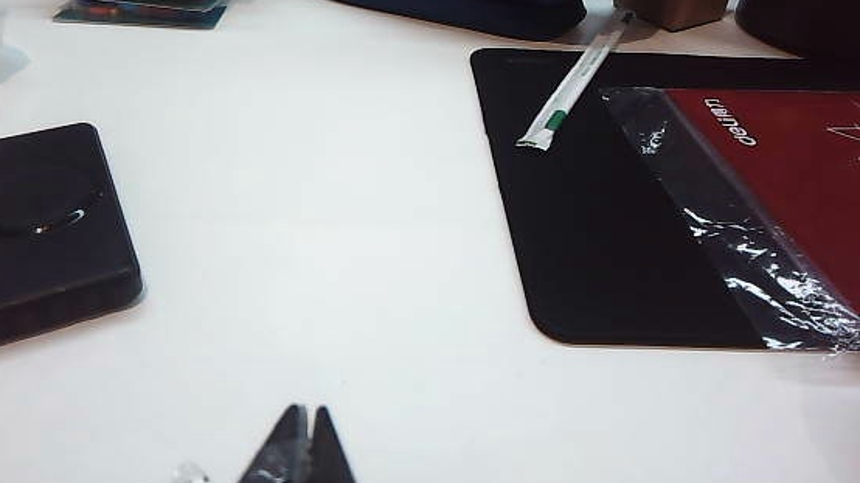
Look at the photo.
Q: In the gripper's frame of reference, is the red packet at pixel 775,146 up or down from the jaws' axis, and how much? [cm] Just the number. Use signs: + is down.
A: +13.9
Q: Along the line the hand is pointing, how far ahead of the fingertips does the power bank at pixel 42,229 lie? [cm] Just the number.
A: 18.4
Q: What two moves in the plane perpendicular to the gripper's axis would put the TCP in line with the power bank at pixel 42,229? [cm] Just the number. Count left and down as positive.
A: +14.1, +11.6
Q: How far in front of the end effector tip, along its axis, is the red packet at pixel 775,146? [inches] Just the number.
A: 11.7
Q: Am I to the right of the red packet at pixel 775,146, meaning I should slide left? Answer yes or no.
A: No
